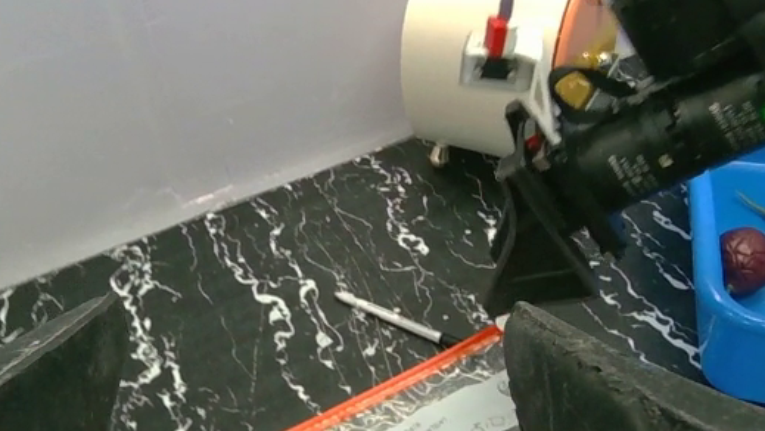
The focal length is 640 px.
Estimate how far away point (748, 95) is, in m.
0.312
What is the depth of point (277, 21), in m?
0.719
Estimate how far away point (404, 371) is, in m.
0.535
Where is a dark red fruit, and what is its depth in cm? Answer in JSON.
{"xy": [748, 257], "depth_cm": 56.0}
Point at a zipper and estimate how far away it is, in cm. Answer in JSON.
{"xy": [357, 409], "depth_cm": 52.3}
